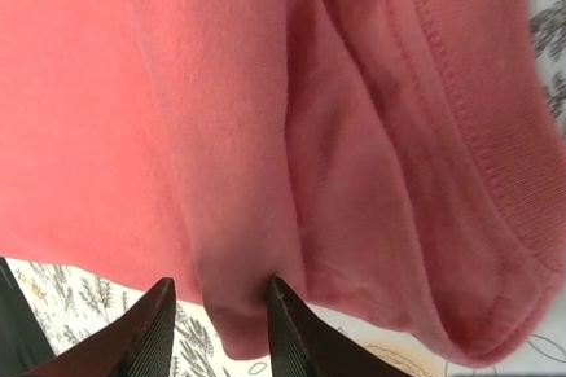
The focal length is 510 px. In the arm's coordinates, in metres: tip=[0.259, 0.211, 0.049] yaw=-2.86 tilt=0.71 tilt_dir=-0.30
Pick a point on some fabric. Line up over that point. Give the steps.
Fabric: at (292, 93)
Spot straight below the gripper: (219, 288)
Gap right in the image ≈ 0.012 m
Gap up in the image ≈ 0.056 m
Image right, in the arm's axes = (cos(yaw), sin(yaw)) = (cos(-2.86), sin(-2.86)) = (-0.961, -0.278)
Image up, in the arm's axes = (-sin(yaw), cos(yaw)) = (0.278, -0.961)
Move = gap right × image right + gap up × image up = 0.012 × (-0.961, -0.278) + 0.056 × (0.278, -0.961) = (0.004, -0.057) m
New position = tip + move = (0.259, 0.211) + (0.004, -0.057) = (0.263, 0.154) m
Distance to move = √(0.004² + (-0.057)²) = 0.057 m
Lined up to begin with (within 0.02 m)? 0.057 ≥ 0.02, so no
